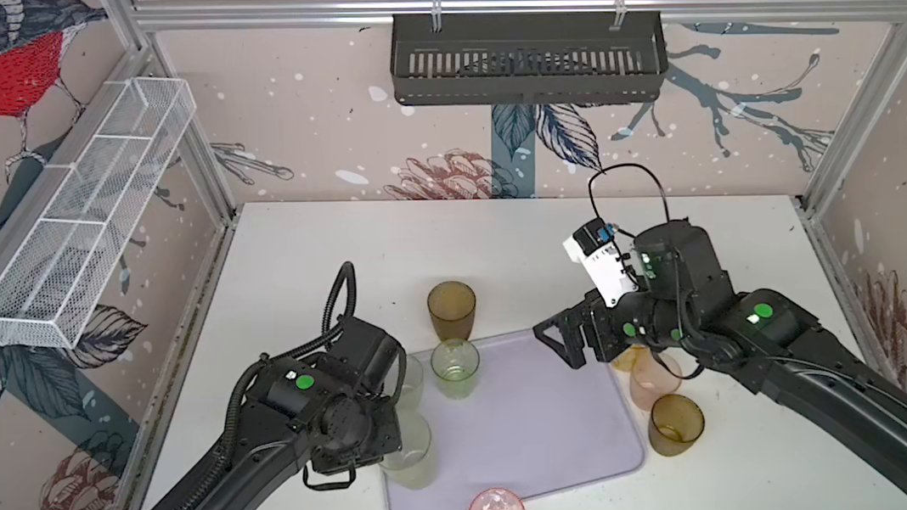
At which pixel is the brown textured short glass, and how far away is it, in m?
(675, 423), 0.899 m
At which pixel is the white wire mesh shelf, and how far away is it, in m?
(48, 288), 0.715 m
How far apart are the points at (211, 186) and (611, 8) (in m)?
0.802
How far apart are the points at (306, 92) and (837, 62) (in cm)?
90.6
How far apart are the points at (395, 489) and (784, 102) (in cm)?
91.6
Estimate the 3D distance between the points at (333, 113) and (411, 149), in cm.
15.8
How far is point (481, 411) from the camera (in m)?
0.965
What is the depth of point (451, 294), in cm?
98.5
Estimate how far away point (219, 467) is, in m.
0.478
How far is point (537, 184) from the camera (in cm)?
124.1
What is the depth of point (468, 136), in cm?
115.9
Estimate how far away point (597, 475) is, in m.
0.875
